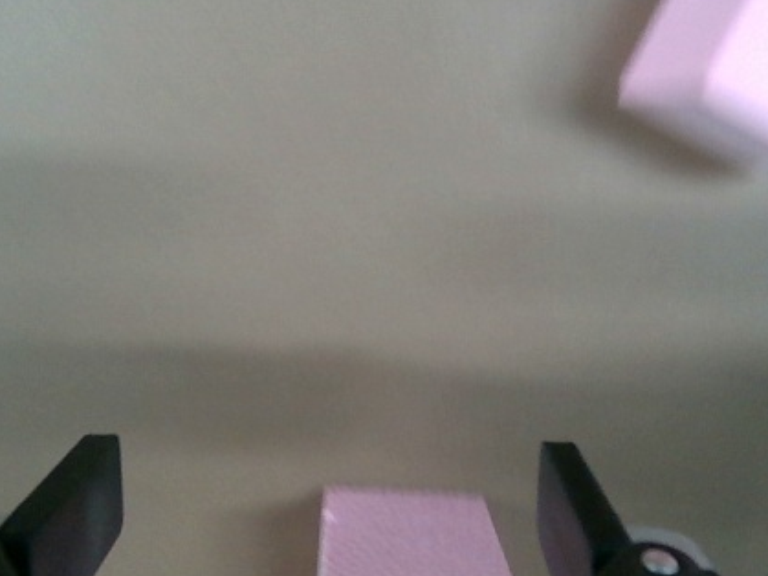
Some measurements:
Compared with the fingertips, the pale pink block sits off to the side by 2 centimetres to the right.
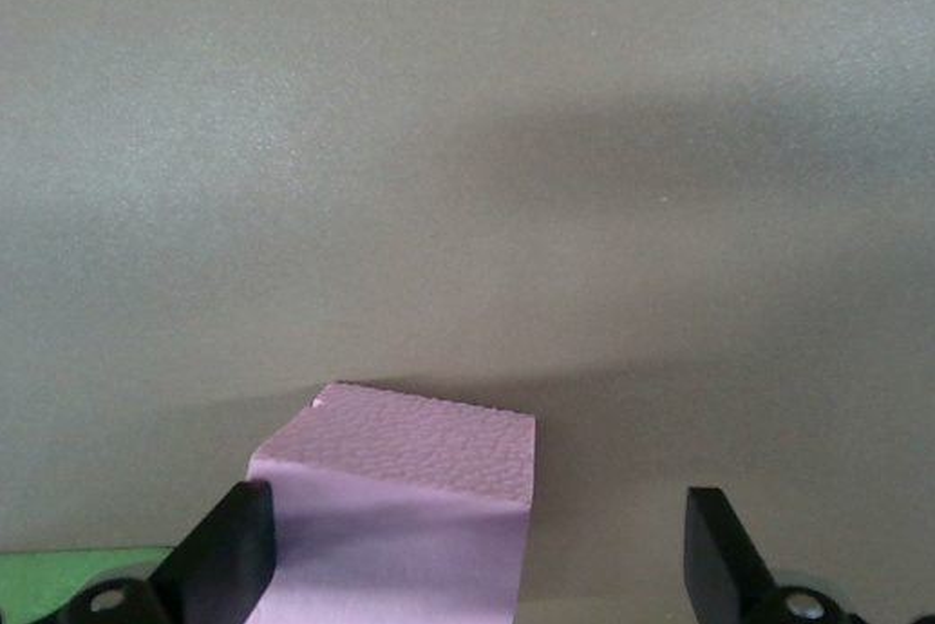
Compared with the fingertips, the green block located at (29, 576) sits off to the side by 13 centimetres to the left.
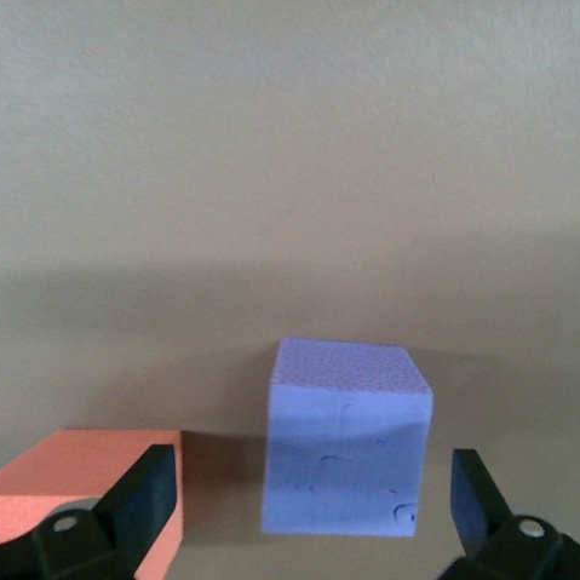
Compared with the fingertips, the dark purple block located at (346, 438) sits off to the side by 1 centimetre to the right.
